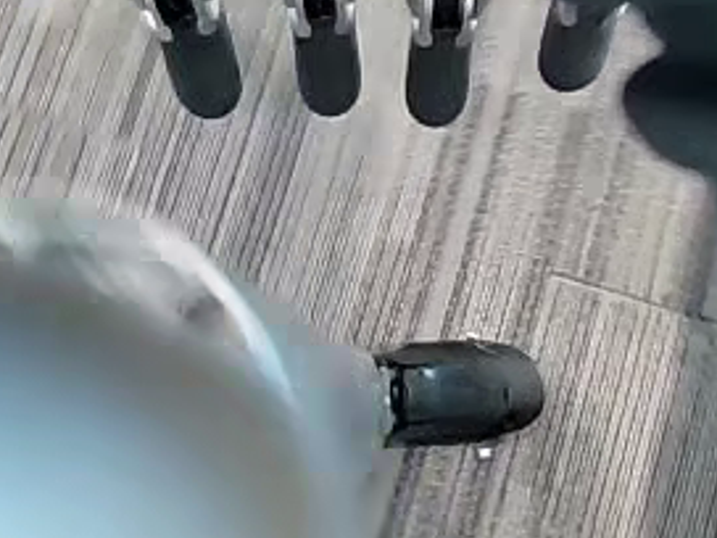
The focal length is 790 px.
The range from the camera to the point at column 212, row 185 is 59.5 cm.
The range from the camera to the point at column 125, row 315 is 17.7 cm.
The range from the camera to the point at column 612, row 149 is 59.0 cm.
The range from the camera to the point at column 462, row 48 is 16.8 cm.
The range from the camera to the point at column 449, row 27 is 16.1 cm.
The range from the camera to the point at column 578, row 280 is 58.5 cm.
